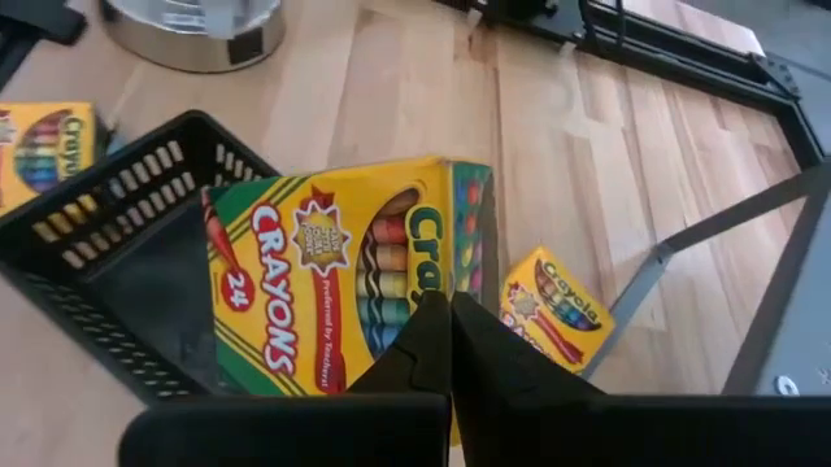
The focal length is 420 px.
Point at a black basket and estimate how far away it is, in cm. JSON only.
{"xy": [105, 260], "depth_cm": 22.7}
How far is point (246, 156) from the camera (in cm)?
22.7
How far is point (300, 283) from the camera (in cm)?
13.9
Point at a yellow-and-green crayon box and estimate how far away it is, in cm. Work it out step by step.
Position in the image: (552, 313)
Endpoints: (510, 274), (600, 346)
Span in pixels = sqrt((600 - 510)^2 + (346 - 274)^2) = 115 px
Physical span: about 7.4 cm
Depth = focal length * physical span / span in pixels = 420 * 7.4 / 115 = 27.0 cm
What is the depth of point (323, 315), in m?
0.137
